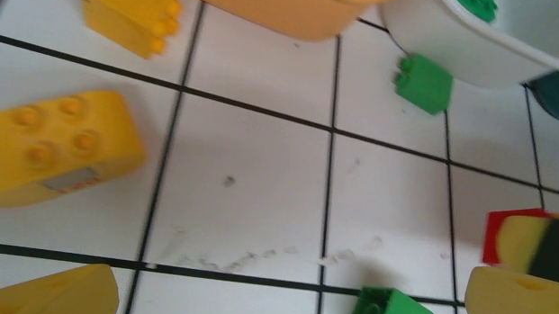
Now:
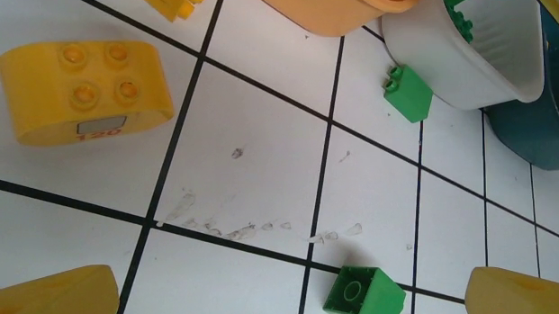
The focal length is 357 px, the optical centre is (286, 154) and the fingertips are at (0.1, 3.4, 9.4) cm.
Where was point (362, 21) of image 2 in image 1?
[347, 19]
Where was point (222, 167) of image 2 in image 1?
[213, 199]
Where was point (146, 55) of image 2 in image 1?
[106, 103]
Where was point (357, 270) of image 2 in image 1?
[376, 291]
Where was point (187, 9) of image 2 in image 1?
[159, 44]
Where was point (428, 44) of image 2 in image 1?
[434, 27]
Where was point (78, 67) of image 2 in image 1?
[34, 128]
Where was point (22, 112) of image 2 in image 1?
out of view
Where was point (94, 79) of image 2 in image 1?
[51, 138]
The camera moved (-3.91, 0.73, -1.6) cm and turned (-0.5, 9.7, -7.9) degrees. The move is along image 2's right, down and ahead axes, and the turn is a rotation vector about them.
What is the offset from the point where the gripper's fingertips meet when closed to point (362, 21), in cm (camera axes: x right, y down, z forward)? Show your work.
Same point in image 1: (347, 19)
Lens distortion: small
With the camera's turn undone = (347, 19) rotated by (0.5, -9.7, 7.9) degrees = (304, 23)
Shift in x = 304 - 362 = -58 px
Pixels from centre = 304 - 286 = 18 px
Depth = (focal length · move right - pixels from centre · move ahead) / shift = (357 · (-3.91) - 18 · (-1.6)) / (-58) = (-1395.87 - (-28.8)) / (-58) = -1367.07 / (-58) = 23.6 cm
Right of the camera = (x - centre x) · depth / focal length = (362 - 286) · 23.6 / 357 = 5.0 cm
Down from the camera = (y - centre y) · depth / focal length = (21 - 154) · 23.6 / 357 = -8.8 cm
From the fingertips = (right, down, depth) - fingertips = (5.0, -8.8, 23.6) - (0.1, 3.4, 9.4) = (4.9, -12.2, 14.2) cm
Between the fingers? no
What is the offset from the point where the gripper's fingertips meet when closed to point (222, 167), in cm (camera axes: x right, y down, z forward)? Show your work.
Same point in image 1: (213, 199)
Lens distortion: small
With the camera's turn undone = (213, 199) rotated by (0.5, -9.7, 7.9) degrees = (142, 183)
Shift in x = 142 - 222 = -80 px
Pixels from centre = 142 - 286 = -144 px
Depth = (focal length · move right - pixels from centre · move ahead) / shift = (357 · (-3.91) - (-144) · (-1.6)) / (-80) = (-1395.87 - 230.4) / (-80) = -1626.27 / (-80) = 20.3 cm
Right of the camera = (x - centre x) · depth / focal length = (222 - 286) · 20.3 / 357 = -3.6 cm
Down from the camera = (y - centre y) · depth / focal length = (167 - 154) · 20.3 / 357 = 0.7 cm
From the fingertips = (right, down, depth) - fingertips = (-3.6, 0.7, 20.3) - (0.1, 3.4, 9.4) = (-3.7, -2.7, 10.9) cm
Between the fingers? no
